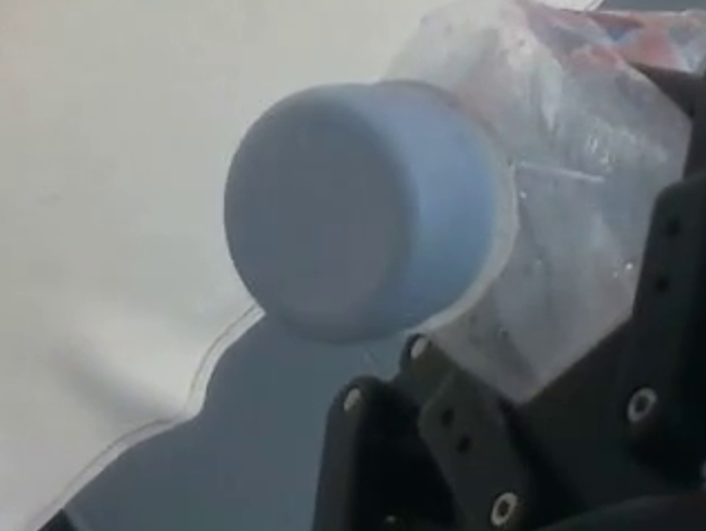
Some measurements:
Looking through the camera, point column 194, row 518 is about 148.2 cm away.
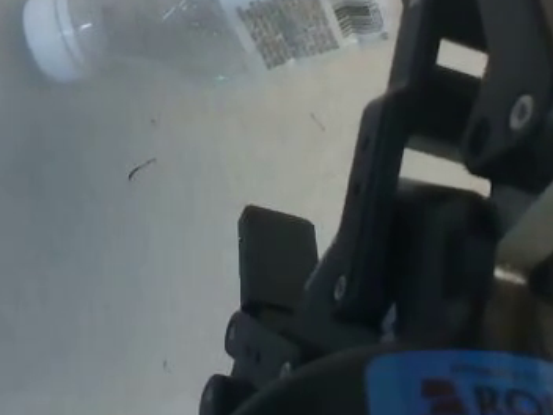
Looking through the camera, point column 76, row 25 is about 31.8 cm away.
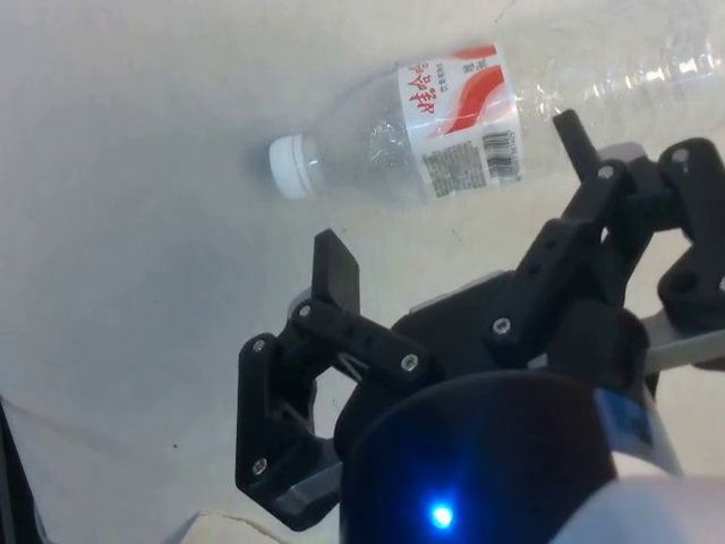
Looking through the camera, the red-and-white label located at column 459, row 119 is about 30.3 cm away.
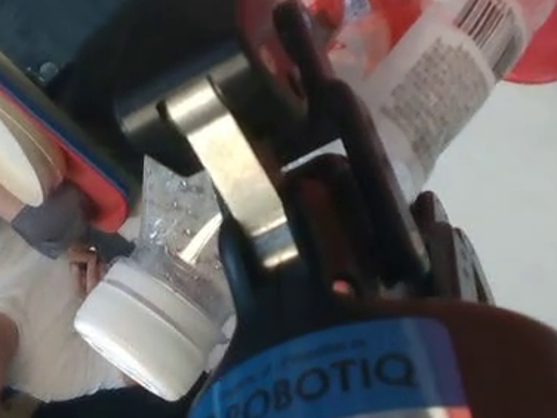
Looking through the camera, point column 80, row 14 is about 272.8 cm away.
